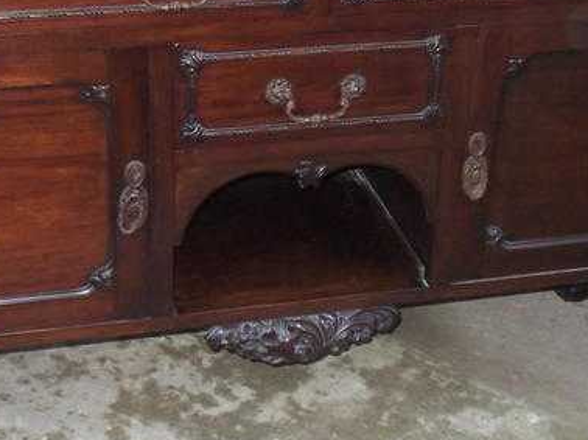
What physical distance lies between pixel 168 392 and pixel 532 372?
67 centimetres

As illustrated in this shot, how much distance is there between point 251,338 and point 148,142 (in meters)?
0.39

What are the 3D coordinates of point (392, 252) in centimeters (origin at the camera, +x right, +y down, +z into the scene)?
(16, 5, 214)

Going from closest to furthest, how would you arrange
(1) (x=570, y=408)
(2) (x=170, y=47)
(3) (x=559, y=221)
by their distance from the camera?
(2) (x=170, y=47), (3) (x=559, y=221), (1) (x=570, y=408)

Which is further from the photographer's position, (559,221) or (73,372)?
(73,372)

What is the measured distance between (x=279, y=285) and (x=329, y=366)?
48cm

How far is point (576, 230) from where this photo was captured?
2.08 meters

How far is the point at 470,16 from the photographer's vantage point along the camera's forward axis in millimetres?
1820

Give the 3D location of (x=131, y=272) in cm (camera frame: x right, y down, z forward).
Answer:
(-23, 7, 189)

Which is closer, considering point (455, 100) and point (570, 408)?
point (455, 100)

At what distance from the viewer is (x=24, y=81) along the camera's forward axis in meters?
1.70

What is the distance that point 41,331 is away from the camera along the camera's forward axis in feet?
6.21

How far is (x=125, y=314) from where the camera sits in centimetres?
192

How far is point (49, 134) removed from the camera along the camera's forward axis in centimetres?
175

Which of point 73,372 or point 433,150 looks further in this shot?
point 73,372

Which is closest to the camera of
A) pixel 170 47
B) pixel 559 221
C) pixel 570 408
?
pixel 170 47

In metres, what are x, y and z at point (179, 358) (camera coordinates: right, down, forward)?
(-0.21, 0.26, 2.50)

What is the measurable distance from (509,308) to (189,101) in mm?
1134

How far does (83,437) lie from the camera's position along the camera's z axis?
2296 mm

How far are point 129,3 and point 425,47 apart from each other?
0.41 meters

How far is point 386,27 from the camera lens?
1.79 meters

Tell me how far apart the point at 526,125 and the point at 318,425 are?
70 centimetres

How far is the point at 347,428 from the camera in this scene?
2348 mm
